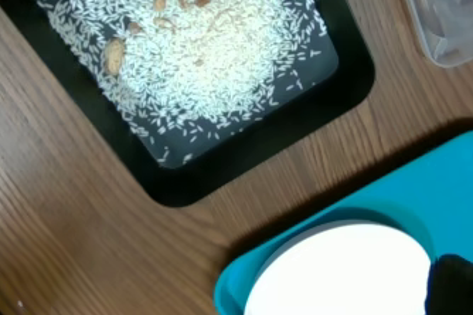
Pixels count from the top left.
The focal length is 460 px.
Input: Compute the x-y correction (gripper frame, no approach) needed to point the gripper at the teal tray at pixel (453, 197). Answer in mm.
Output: Right by 228 mm and down by 193 mm.
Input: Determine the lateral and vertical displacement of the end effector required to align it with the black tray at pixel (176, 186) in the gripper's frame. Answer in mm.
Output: Left by 28 mm and down by 143 mm.
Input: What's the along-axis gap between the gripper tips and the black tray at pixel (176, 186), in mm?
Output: 230 mm.
